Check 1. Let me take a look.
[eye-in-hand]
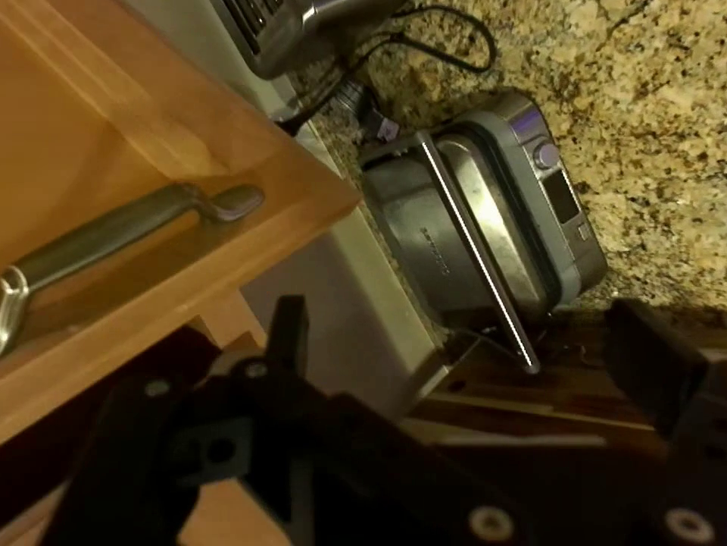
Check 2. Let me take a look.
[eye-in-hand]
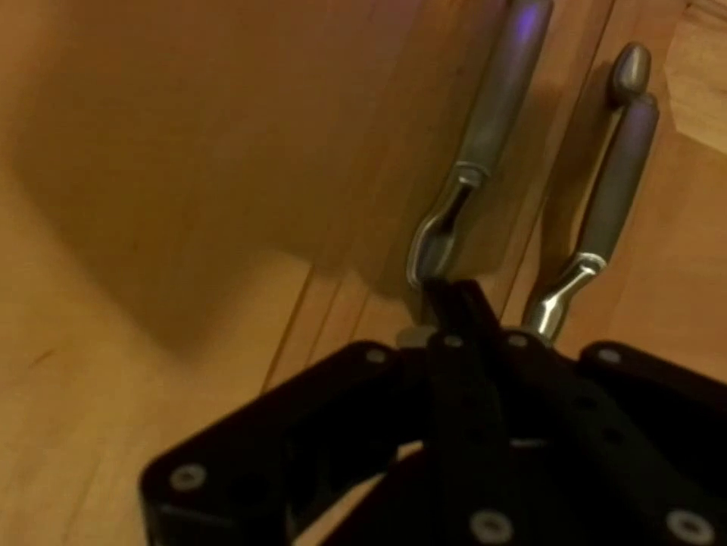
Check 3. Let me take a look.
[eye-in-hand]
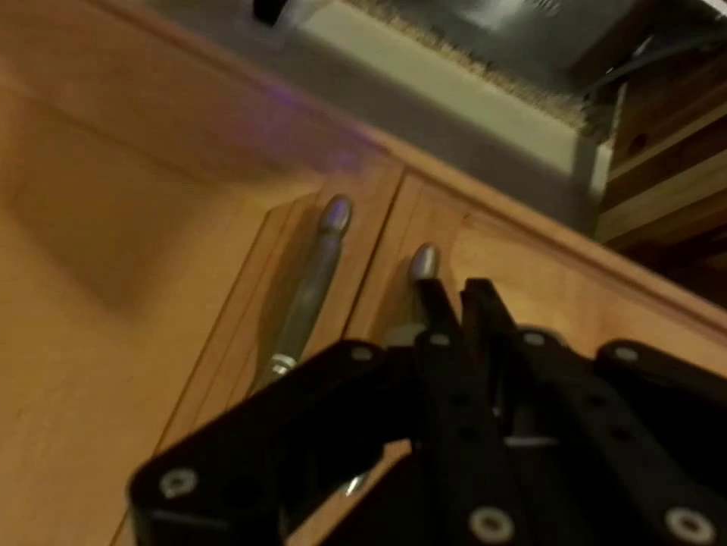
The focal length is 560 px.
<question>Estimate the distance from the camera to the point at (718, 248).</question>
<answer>58.1 cm</answer>
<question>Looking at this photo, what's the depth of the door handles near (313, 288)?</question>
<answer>25.9 cm</answer>
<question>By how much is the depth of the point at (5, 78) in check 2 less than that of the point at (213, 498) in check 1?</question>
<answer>24.7 cm</answer>
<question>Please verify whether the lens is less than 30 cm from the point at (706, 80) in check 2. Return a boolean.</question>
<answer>true</answer>
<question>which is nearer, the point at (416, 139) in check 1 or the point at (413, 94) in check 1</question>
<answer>the point at (416, 139) in check 1</answer>
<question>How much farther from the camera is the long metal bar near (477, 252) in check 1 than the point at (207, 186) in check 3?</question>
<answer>38.1 cm</answer>
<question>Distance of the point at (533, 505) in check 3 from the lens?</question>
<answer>8.1 cm</answer>
